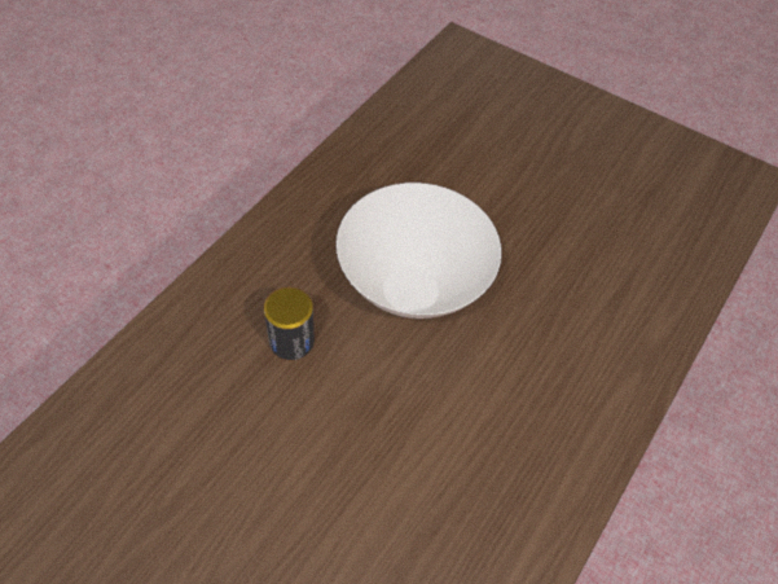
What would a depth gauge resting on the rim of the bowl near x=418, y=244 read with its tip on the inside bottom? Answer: around 0.127 m
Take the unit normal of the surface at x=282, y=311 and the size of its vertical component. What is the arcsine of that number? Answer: around 90 deg
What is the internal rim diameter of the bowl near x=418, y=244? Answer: around 0.253 m
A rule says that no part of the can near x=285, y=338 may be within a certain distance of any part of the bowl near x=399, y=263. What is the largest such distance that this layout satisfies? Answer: around 0.065 m
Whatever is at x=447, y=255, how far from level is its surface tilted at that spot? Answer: around 54 deg
